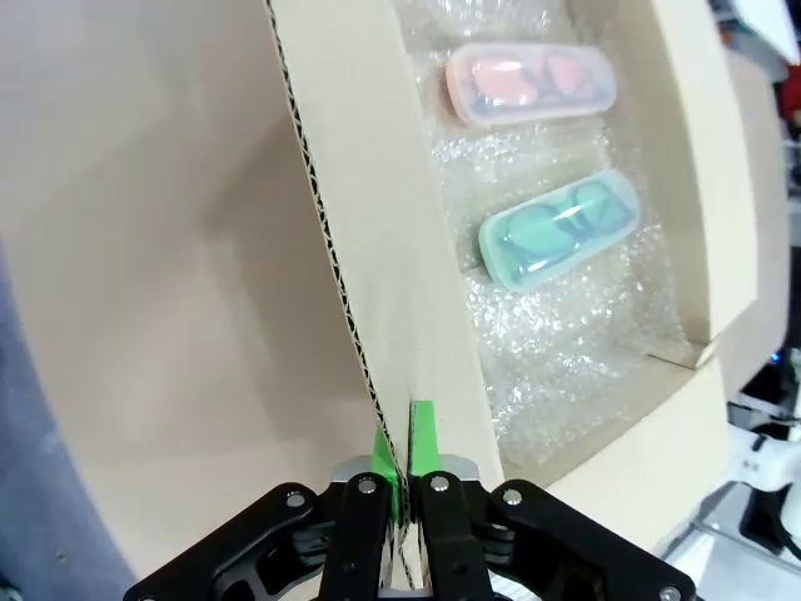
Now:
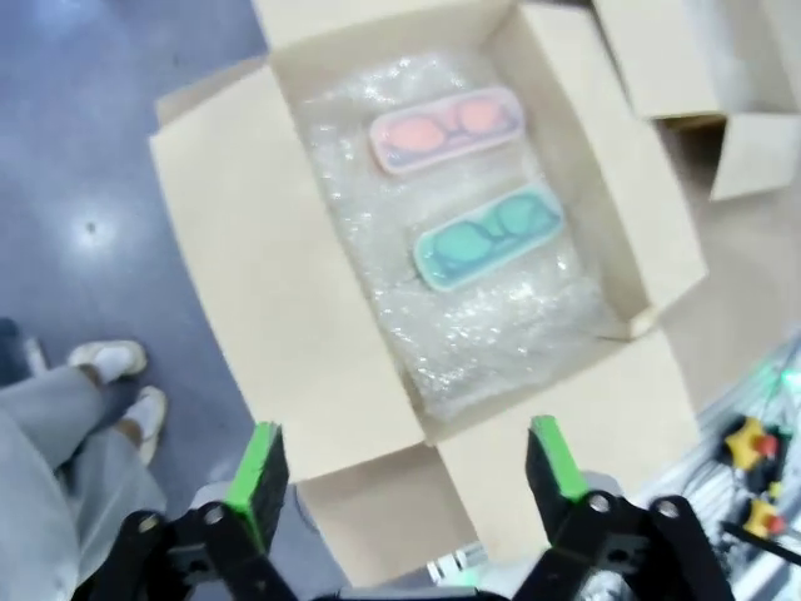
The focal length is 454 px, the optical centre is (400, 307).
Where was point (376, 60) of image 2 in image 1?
out of view
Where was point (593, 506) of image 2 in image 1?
on the gripper
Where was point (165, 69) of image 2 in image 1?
out of view
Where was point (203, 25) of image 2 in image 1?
out of view
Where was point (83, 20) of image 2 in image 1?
out of view
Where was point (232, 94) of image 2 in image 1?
out of view
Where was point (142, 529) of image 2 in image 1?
on the gripper
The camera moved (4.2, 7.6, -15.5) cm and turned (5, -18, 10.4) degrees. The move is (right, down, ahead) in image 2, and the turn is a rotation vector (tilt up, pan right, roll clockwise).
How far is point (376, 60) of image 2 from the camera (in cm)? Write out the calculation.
In image 1: out of view, so can't triangulate
Depth ≈ 41.0 cm
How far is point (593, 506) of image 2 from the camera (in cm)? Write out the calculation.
In image 1: it moves with the camera, so can't triangulate
Depth ≈ 9.1 cm
